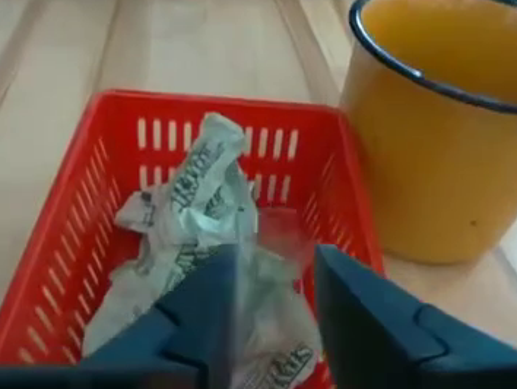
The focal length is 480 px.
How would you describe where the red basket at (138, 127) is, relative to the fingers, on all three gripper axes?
left: 2.2 inches / up: 0.3 inches / forward: 4.4 inches
